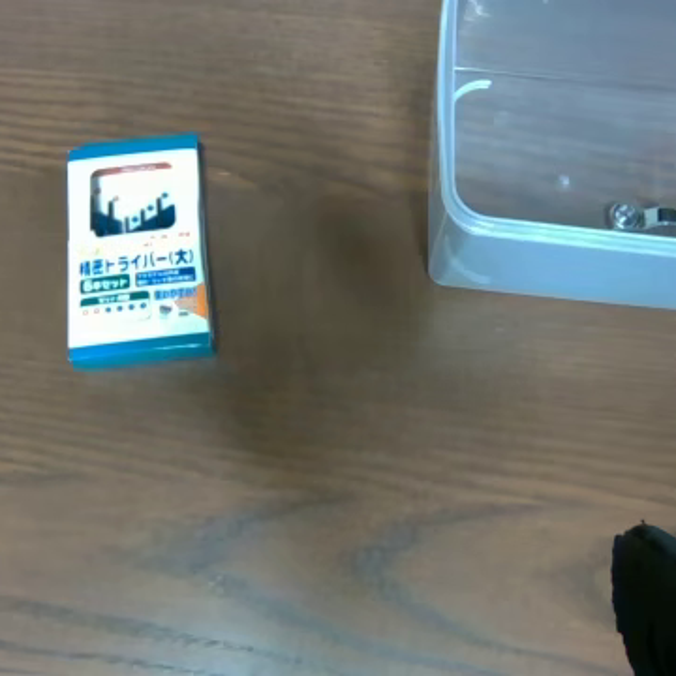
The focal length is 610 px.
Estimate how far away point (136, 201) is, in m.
0.353
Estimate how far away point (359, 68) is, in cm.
41.1
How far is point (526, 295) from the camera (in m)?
0.361
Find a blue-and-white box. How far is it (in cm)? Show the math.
Location: (139, 308)
Edge pixels: (69, 257), (203, 246)
Size in the image = sqrt((203 - 69)^2 + (257 - 246)^2) = 134 px
Actual size ≈ 7.6 cm
Depth = focal length * actual size / size in the image = 610 * 7.6 / 134 = 34.6 cm
